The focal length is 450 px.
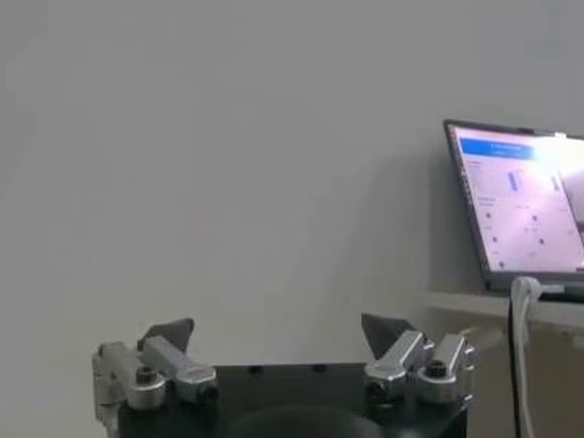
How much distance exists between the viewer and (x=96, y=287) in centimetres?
53.9

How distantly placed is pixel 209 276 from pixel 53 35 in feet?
1.201

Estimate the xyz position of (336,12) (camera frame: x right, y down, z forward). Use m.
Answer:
(0.070, -0.330, 0.723)

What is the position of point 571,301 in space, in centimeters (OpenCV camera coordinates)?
(28.1, 8.3, 45.9)

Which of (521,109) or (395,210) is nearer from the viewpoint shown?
(395,210)

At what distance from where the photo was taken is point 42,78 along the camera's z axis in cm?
53.7

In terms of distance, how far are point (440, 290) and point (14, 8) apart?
720mm

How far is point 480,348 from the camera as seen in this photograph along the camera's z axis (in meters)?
0.565

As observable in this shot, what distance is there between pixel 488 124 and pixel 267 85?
14.42 inches

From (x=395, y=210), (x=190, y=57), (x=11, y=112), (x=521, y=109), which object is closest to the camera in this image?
(x=11, y=112)

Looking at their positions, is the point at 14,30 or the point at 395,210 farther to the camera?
the point at 395,210

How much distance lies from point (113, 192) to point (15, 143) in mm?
126

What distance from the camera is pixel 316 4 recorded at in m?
0.710

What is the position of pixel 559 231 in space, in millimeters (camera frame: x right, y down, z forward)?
(403, 19, 691)

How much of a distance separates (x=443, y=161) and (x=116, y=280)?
1.813 ft

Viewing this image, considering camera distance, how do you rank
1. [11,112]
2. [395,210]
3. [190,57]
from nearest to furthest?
[11,112] → [190,57] → [395,210]

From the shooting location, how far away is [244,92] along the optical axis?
0.645m

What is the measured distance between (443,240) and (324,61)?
347 mm

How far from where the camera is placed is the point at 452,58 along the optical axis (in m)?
0.803

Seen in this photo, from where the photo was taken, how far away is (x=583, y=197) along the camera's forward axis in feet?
2.418

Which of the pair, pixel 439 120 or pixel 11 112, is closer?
pixel 11 112

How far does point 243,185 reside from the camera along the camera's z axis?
629 millimetres

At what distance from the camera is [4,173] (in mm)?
511
